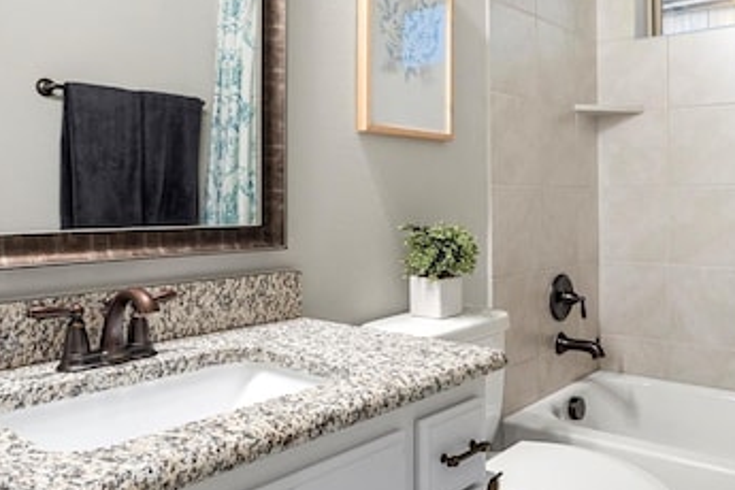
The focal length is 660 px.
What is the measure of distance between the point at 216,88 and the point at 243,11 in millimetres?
173

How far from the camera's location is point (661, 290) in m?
2.48

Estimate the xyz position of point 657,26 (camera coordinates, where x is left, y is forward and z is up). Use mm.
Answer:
(-1182, 2533, 891)

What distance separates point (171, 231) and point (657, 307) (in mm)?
1939

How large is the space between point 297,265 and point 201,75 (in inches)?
17.8

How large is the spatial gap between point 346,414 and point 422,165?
1081mm

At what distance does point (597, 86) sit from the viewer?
2602 millimetres

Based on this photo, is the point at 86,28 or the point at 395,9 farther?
the point at 395,9

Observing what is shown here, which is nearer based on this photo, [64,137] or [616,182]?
[64,137]

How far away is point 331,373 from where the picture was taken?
3.42 feet

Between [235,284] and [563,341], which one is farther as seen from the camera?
[563,341]

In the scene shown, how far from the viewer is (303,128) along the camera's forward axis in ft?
4.97

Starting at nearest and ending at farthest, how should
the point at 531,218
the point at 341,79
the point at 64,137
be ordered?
the point at 64,137 → the point at 341,79 → the point at 531,218

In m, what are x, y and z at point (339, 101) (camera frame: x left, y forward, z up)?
(0.06, 1.58, 0.34)

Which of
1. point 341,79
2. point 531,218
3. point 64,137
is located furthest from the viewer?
point 531,218

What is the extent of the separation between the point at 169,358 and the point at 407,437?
16.2 inches

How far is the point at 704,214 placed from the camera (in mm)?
2354

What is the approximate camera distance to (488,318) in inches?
66.6

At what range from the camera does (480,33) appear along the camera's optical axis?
1991 millimetres

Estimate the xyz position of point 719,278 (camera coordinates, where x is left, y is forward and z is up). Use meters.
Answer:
(-1.31, 2.33, -0.12)

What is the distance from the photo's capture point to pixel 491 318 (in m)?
1.69

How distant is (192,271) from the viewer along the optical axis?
133 cm

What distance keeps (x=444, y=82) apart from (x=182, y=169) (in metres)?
0.83
